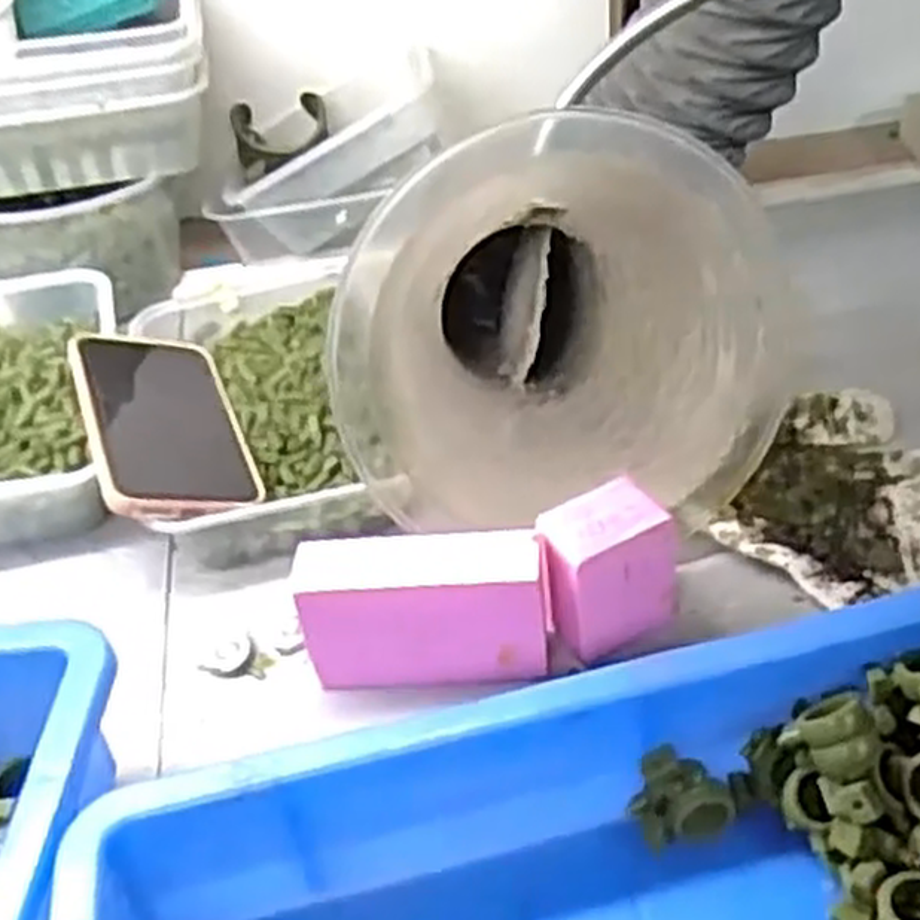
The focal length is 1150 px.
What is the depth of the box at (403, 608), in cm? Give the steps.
Endpoints: (297, 613), (547, 602)
Real size ≈ 11.5 cm
Size in pixels = √((547 − 297)² + (613 − 602)²) = 250 px
Distance from the camera = focal length × real size ÷ size in pixels = 1150 × 11.5 ÷ 250 = 52.9 cm
